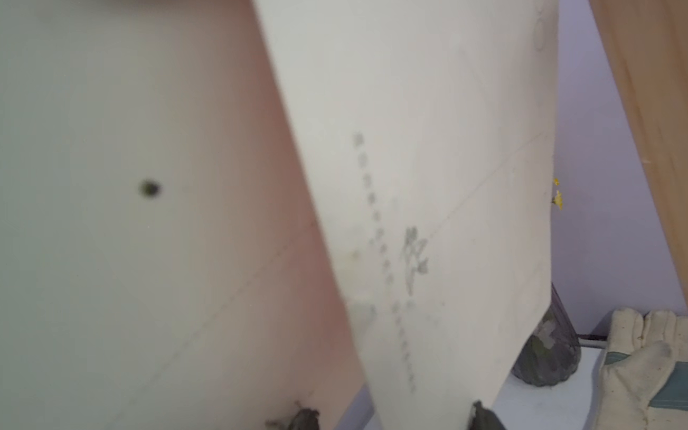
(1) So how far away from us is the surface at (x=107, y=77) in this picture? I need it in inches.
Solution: 2.6
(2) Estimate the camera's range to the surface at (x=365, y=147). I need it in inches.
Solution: 2.4
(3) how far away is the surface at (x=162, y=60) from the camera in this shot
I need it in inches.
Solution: 2.7
